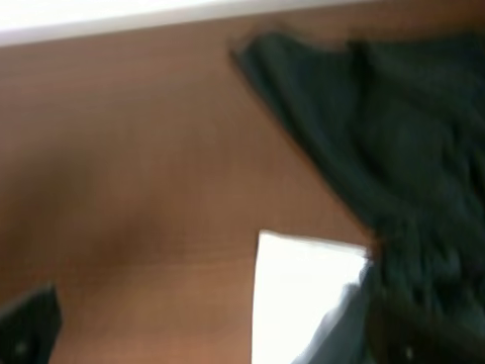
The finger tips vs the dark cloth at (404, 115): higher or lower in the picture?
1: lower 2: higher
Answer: 1
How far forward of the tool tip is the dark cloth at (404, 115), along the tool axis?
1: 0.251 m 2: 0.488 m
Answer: 1
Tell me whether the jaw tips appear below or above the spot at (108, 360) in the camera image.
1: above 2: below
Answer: 1
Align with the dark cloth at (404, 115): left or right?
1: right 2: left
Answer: 1
